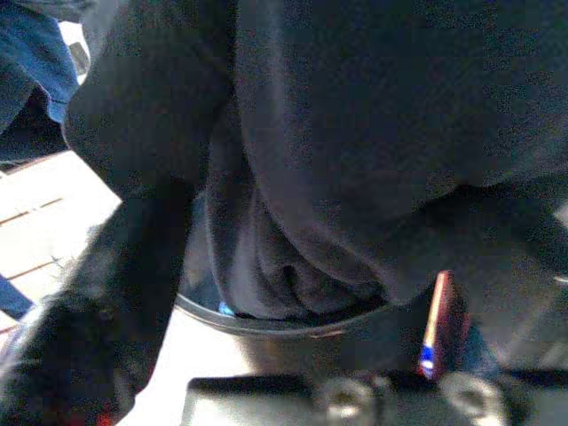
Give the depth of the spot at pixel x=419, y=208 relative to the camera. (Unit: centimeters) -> around 8.4 cm
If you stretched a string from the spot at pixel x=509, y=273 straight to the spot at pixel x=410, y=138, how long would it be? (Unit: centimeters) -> around 3.3 cm
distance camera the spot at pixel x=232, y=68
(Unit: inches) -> around 3.0 in
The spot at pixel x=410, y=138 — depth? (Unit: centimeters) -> around 6.4 cm
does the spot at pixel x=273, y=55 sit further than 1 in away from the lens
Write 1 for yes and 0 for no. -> 1
